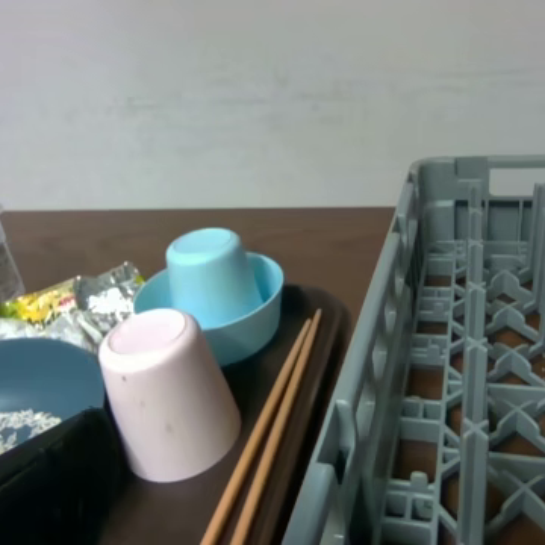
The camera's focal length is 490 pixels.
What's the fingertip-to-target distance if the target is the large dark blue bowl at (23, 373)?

0.336 m

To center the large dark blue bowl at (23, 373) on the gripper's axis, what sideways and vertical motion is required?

left 0.228 m, then down 0.136 m

